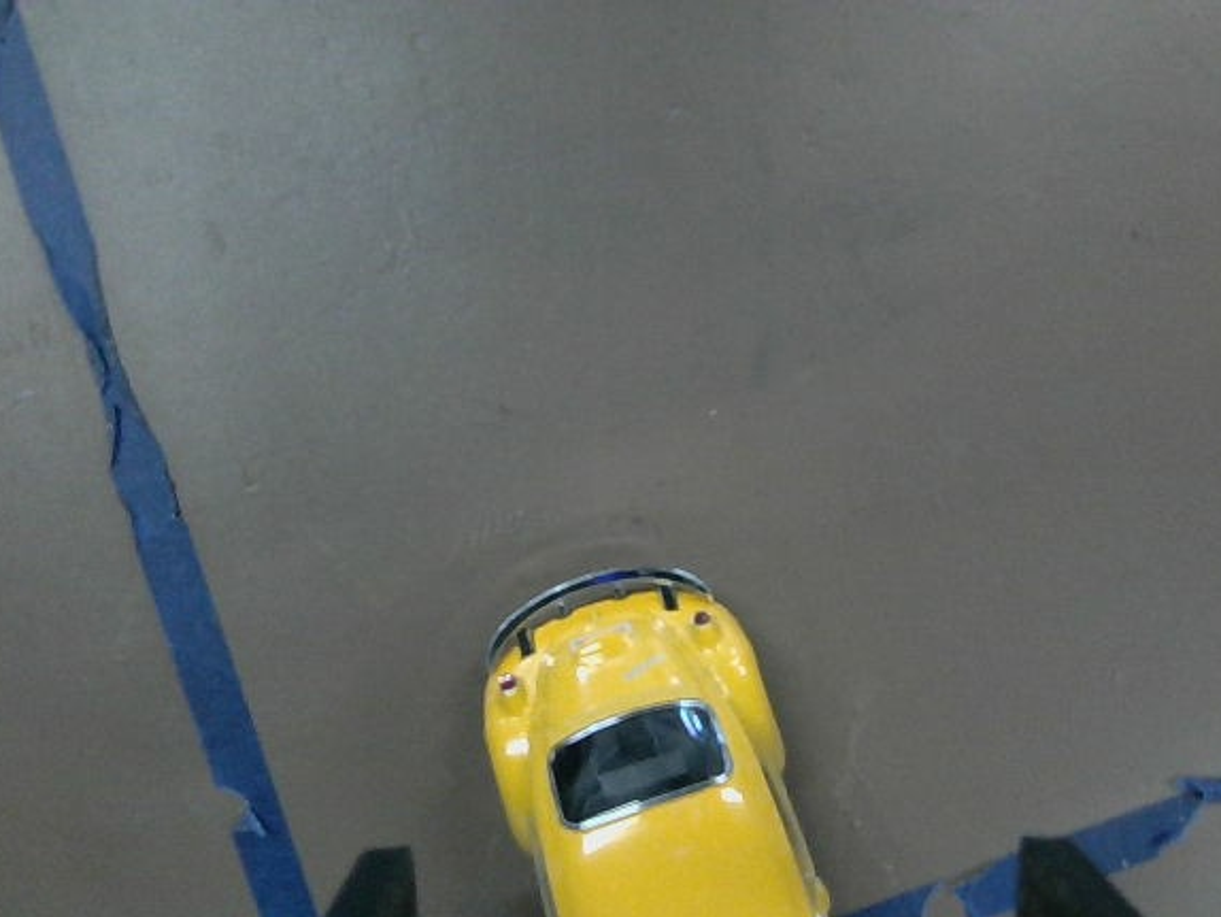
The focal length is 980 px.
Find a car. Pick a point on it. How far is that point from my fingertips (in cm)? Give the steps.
Where the fingertips would meet: pixel (711, 873), depth ≈ 16.0 cm
Car: pixel (634, 743), depth ≈ 15.1 cm
Ahead = object depth - fingertip depth = 15.1 - 16.0 = -0.9 cm
Right of the fingertips ≈ -1.2 cm
Down from the fingertips ≈ -2.3 cm
Distance = √(ahead² + right² + down²) = √((-0.9)² + (-1.2)² + (-2.3)²) = 2.7 cm
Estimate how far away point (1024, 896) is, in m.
0.145
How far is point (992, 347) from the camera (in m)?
0.186
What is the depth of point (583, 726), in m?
0.154
